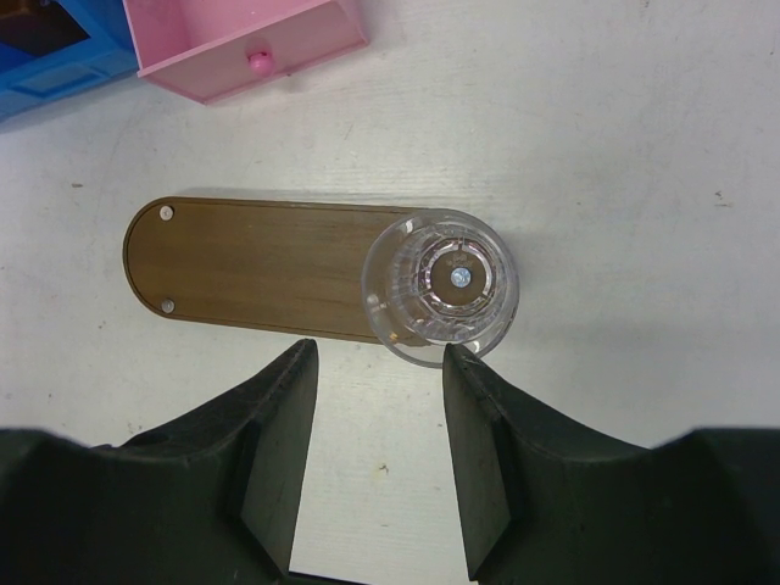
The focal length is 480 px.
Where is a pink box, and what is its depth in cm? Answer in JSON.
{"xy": [204, 49], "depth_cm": 31.4}
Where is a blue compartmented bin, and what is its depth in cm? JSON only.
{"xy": [33, 82], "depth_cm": 37.8}
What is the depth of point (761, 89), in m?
0.303
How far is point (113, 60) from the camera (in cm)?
36.8
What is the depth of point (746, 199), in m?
0.310
